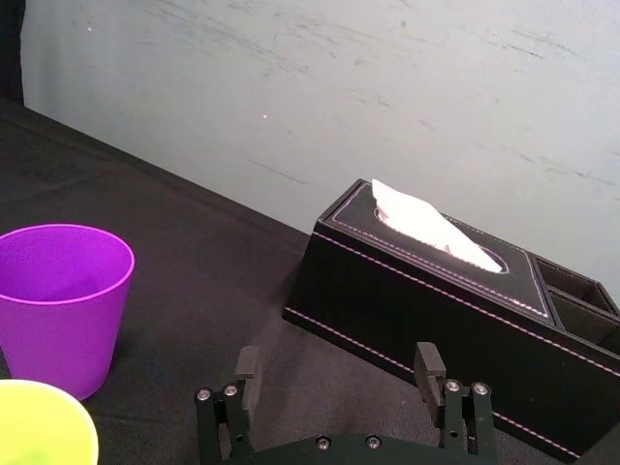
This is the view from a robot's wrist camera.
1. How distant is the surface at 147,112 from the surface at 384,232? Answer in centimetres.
66.1 cm
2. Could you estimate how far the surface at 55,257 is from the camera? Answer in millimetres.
209 mm
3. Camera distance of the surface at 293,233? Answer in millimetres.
440 mm
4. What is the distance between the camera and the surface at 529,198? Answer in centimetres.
58.8 cm
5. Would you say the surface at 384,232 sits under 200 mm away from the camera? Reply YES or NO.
NO
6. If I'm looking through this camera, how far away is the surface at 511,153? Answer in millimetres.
574 mm
